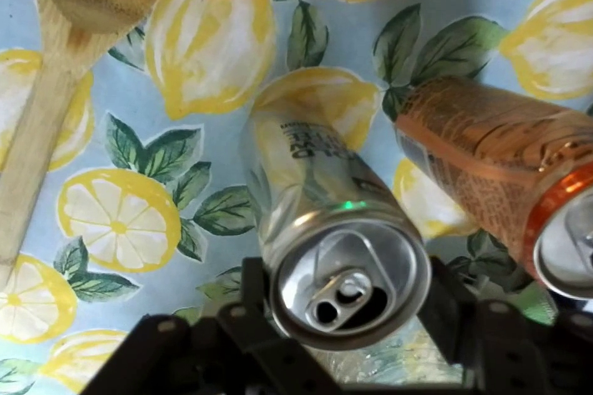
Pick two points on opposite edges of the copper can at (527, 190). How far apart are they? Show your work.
Actual span: about 6.6 cm
Endpoints: (509, 254), (553, 104)
Span in the image = sqrt((553 - 509)^2 + (254 - 104)^2) = 156 px
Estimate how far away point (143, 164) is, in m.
0.281
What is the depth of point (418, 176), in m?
0.303
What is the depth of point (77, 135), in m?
0.269
